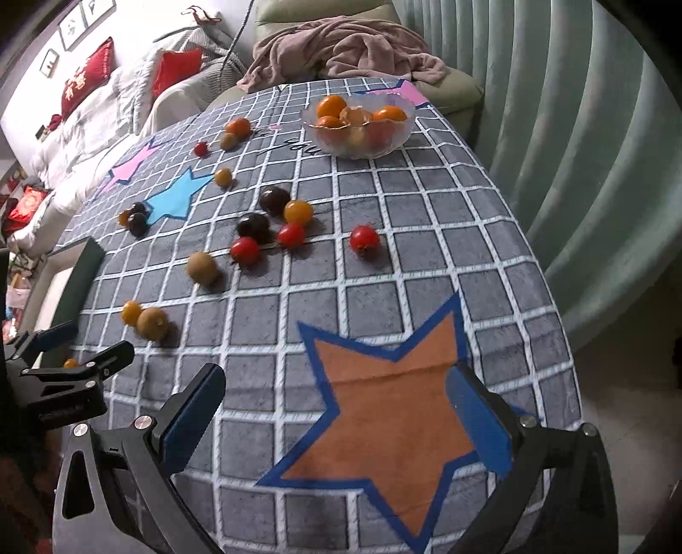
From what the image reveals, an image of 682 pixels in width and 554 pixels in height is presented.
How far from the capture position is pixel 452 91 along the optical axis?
588 mm

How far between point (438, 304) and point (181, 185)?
33.5cm

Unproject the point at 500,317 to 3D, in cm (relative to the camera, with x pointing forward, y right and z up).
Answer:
(14.7, 10.9, -1.7)

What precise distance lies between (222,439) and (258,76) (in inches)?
38.82

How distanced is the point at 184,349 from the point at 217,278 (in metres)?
0.062

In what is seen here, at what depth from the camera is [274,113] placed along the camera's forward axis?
1.206 feet

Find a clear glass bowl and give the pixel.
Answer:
(358, 128)

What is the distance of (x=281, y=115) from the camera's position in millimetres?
358

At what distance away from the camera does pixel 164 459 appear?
0.053 metres

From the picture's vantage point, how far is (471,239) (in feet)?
0.599

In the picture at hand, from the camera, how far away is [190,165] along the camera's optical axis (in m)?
0.316

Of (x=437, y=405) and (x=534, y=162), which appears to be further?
(x=534, y=162)

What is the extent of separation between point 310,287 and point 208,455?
13.2 centimetres

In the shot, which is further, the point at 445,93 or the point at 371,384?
the point at 445,93

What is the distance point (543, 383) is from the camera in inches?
4.66

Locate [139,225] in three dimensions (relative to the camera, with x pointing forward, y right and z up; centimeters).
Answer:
(24.0, -23.0, 7.8)

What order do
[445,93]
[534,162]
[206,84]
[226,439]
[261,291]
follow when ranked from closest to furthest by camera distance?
[226,439]
[261,291]
[534,162]
[445,93]
[206,84]

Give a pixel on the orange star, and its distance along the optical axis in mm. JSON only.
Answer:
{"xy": [392, 409], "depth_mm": 132}

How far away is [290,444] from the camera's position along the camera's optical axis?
12.8 cm
